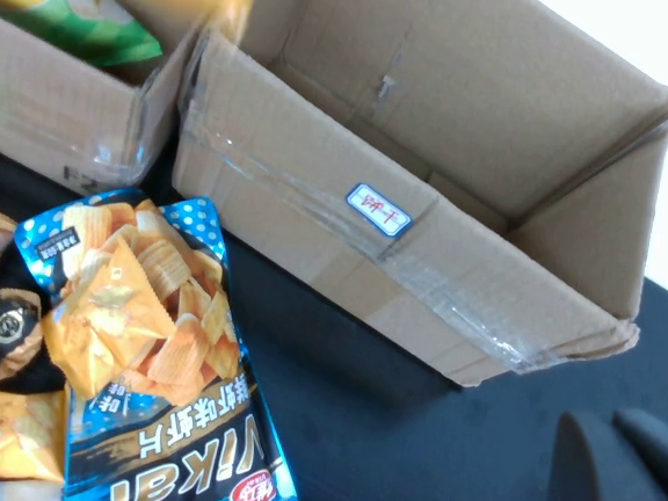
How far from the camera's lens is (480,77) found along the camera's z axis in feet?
1.778

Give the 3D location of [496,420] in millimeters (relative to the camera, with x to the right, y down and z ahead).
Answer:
(131, 137, 566)

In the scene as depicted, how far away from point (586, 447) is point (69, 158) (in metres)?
0.434

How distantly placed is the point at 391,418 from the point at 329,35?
0.310 m

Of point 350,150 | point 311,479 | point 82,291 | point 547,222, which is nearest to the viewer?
point 350,150

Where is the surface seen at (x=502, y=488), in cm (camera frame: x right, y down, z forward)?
(13.1, 18.5, 54.4)

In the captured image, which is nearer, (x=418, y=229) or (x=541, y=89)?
(x=418, y=229)

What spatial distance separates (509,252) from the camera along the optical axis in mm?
388

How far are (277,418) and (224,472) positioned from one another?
0.073 meters

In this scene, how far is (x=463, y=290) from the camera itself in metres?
0.425

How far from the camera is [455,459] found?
53.9 centimetres

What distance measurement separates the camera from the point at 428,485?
1.715 feet

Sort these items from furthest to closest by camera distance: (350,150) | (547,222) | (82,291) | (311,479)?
(547,222) > (311,479) > (82,291) > (350,150)

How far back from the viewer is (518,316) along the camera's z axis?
42.1 centimetres

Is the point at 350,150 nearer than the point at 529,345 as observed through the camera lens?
Yes

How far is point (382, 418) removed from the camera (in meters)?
0.532

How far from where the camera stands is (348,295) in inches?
20.90

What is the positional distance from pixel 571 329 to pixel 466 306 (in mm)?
62

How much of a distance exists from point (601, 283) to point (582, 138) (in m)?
0.148

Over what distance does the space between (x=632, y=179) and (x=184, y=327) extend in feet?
1.015

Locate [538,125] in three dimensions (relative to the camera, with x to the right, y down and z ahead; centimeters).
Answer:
(15.7, -9.6, 55.0)

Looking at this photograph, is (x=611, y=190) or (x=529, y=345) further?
(x=611, y=190)

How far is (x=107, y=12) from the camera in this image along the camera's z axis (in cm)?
51.1
